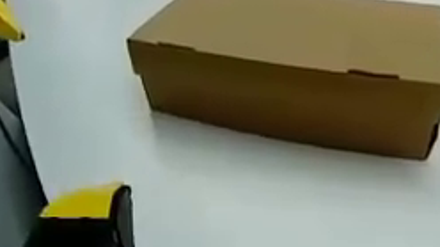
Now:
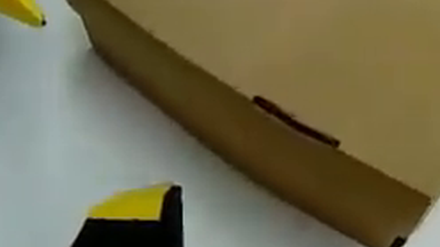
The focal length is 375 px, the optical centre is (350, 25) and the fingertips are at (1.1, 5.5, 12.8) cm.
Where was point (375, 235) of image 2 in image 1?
[413, 146]
